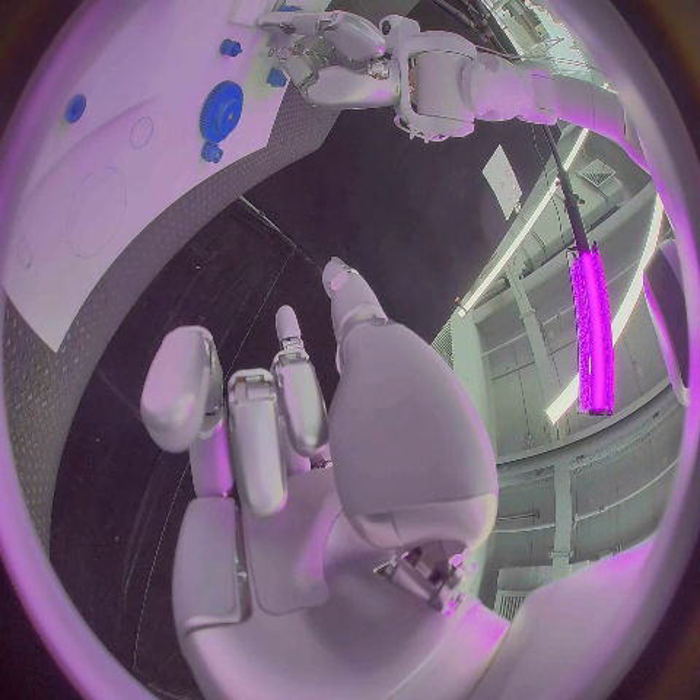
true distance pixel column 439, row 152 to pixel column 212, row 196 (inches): 40
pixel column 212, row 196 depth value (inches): 9
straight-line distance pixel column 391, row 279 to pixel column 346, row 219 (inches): 14
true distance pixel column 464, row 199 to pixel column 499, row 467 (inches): 74
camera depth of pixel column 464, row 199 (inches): 32
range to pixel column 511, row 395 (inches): 84
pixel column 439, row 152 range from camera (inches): 28
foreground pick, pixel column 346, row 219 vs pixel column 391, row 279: pixel column 346, row 219
